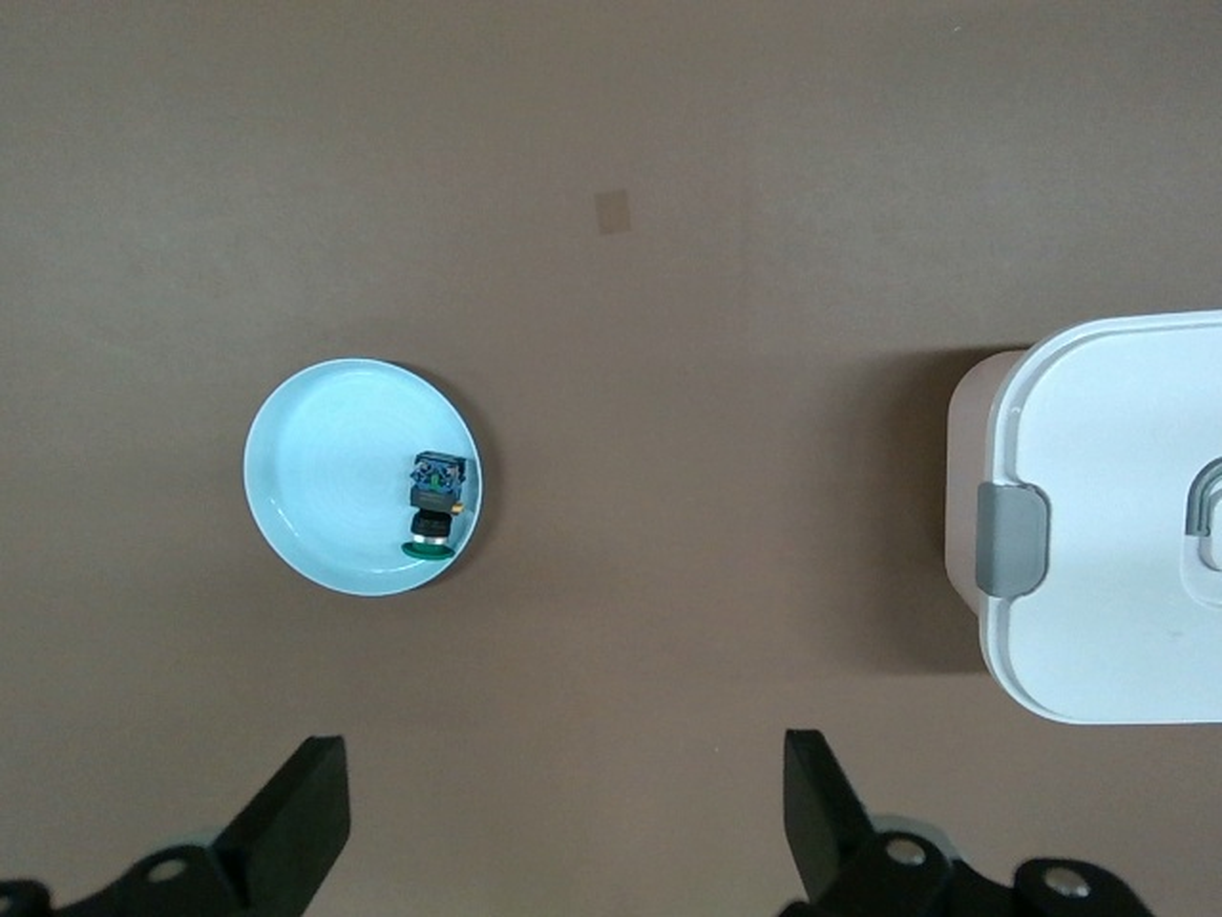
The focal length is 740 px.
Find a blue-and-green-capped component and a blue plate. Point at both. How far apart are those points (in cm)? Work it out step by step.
Blue-and-green-capped component: at (436, 501), depth: about 55.0 cm
Blue plate: at (335, 476), depth: about 57.7 cm
Gap across the image: about 8.8 cm
Depth gap = 57.7 - 55.0 = 2.7 cm
Distance = sqrt(gap across the image^2 + depth gap^2) = sqrt(8.8^2 + 2.7^2) = 9.2 cm
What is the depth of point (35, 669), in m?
0.625
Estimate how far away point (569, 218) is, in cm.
53.7
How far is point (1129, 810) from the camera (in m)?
0.604
